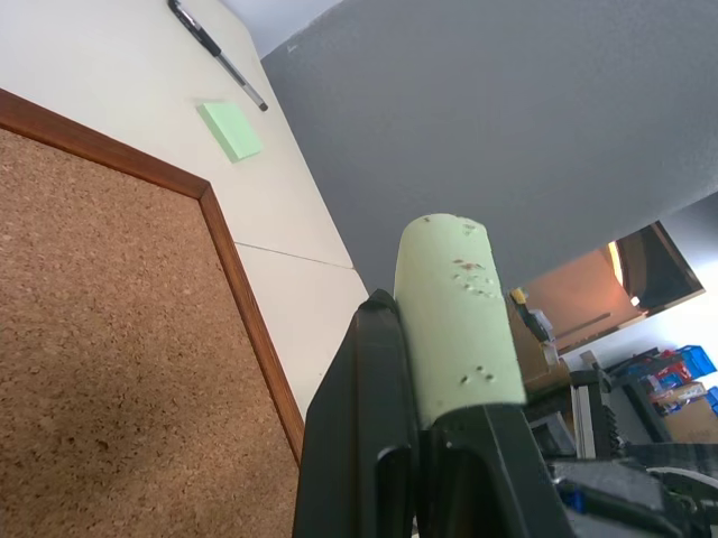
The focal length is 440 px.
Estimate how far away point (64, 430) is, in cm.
13.5
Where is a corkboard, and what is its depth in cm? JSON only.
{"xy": [140, 428], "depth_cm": 16.0}
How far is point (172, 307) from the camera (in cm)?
20.8
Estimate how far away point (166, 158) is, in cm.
28.2
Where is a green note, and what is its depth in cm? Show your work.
Position in the image: (226, 120)
Edges: (214, 102), (248, 156)
Span in the image = sqrt((248 - 214)**2 + (156 - 102)**2) = 64 px
True span ~ 5.6 cm
Distance from the camera = focal length * true span / span in the image = 440 * 5.6 / 64 = 38.5 cm
